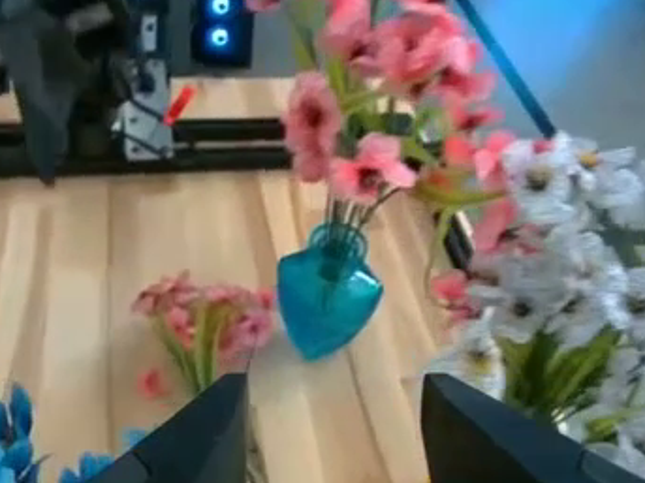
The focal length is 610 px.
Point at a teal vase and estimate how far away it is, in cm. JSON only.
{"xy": [330, 288], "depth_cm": 48.7}
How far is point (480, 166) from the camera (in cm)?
22.9
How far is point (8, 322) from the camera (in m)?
0.541
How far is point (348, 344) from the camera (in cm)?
57.0
